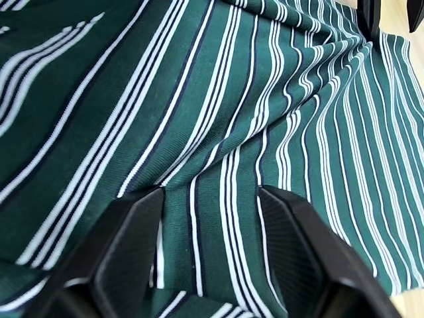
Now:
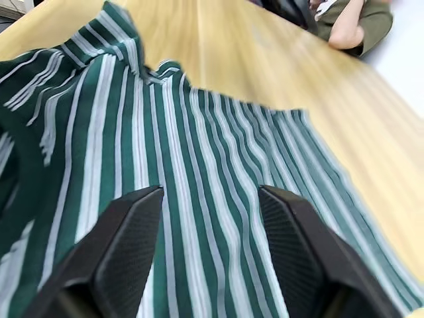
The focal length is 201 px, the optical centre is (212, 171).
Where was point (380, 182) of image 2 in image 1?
out of view
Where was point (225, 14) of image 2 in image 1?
out of view
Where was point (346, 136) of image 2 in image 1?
out of view
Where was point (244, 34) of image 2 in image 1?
out of view
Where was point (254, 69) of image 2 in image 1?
out of view
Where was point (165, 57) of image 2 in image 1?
out of view
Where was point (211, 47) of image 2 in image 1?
out of view
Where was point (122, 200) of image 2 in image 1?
on the gripper
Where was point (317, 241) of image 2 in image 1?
on the gripper
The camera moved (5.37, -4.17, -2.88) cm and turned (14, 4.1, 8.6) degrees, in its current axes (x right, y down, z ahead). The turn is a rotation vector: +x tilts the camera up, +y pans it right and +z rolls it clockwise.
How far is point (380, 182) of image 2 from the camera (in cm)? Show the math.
Match in image 1: out of view, so can't triangulate
Estimated depth: about 33.5 cm
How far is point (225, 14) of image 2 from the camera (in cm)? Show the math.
Match in image 1: out of view, so can't triangulate
Estimated depth: about 53.4 cm
